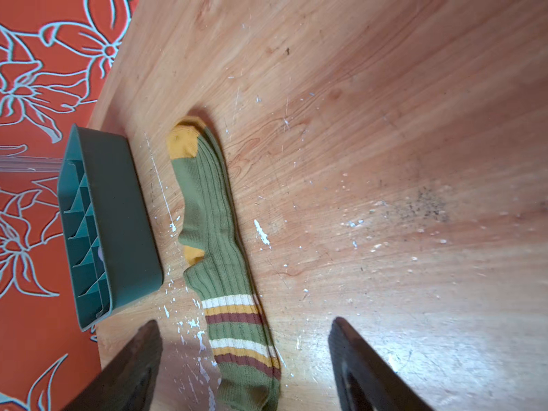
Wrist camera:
<question>What is the distance between the camera and the point at column 124, row 381 in m? Leave out the unit.</question>
<answer>0.062</answer>
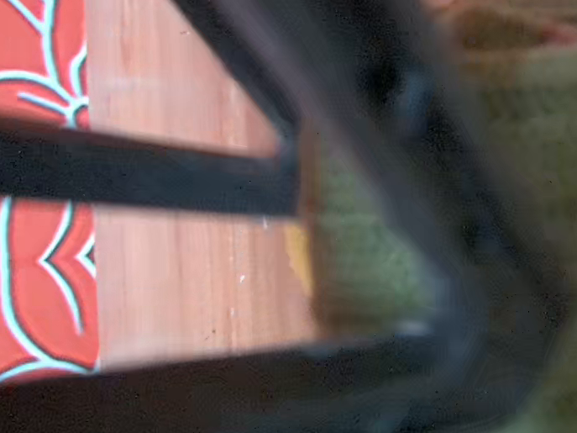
<question>What is the distance between the camera and the point at column 19, row 29 in m? Leave out the unit.</question>
<answer>0.594</answer>
